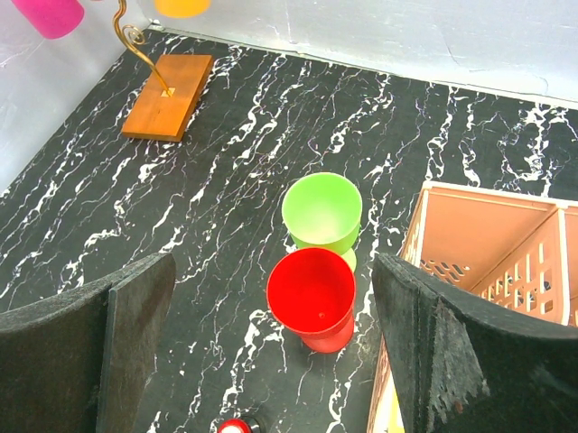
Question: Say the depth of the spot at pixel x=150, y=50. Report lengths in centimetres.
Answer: Somewhere near 80.1 cm.

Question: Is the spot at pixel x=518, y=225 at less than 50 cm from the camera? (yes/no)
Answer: yes

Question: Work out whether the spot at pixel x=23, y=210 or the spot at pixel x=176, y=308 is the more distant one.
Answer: The spot at pixel x=23, y=210 is the more distant one.

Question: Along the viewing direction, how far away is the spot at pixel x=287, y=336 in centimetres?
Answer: I'd say 47.2 cm.

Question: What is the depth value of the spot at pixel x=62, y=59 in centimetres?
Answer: Looks like 72.6 cm.

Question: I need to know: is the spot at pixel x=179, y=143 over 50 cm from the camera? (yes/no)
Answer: yes

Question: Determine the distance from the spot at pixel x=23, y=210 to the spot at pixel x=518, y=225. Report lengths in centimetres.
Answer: About 76.1 cm, straight-line.

